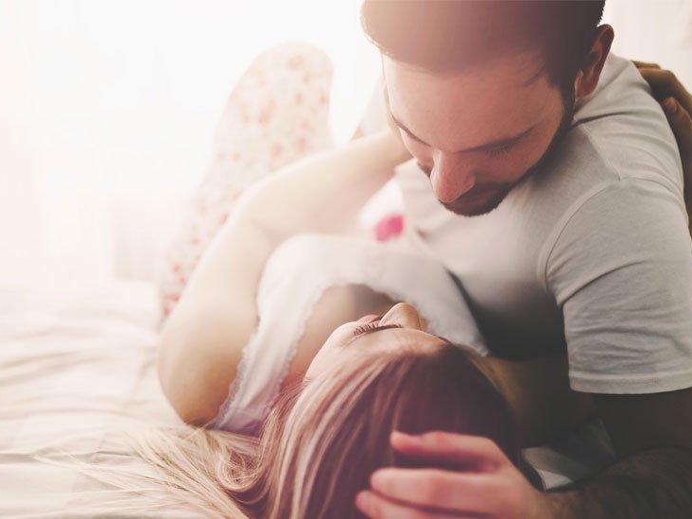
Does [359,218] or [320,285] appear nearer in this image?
[320,285]

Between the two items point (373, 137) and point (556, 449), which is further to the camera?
point (373, 137)

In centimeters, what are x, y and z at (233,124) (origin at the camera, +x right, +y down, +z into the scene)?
(-17, -20, 90)

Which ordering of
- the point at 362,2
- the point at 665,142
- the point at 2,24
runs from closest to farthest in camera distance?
the point at 362,2, the point at 665,142, the point at 2,24

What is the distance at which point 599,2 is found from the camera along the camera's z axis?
1.54ft

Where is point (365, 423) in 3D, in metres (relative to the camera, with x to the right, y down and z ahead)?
(0.01, 0.10, 0.36)

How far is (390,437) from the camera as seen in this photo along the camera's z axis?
0.35 metres

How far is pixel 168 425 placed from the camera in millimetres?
602

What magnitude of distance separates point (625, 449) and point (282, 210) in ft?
1.26

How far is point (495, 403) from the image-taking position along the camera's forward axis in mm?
393

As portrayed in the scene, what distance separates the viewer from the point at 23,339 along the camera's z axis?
878 millimetres

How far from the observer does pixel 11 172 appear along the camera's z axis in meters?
1.63

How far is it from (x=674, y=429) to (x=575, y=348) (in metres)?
0.09

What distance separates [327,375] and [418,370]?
0.06 m

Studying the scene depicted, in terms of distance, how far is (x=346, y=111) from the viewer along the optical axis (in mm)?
1029

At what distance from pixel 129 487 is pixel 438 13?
1.42ft

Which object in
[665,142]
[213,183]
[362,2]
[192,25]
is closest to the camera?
[362,2]

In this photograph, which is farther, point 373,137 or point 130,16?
point 130,16

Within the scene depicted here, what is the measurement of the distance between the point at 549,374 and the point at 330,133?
1.62ft

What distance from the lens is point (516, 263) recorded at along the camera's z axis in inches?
22.0

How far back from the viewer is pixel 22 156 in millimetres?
1631

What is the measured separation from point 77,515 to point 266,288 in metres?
0.23

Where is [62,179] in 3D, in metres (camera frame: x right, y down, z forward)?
(-0.79, -0.22, 1.62)
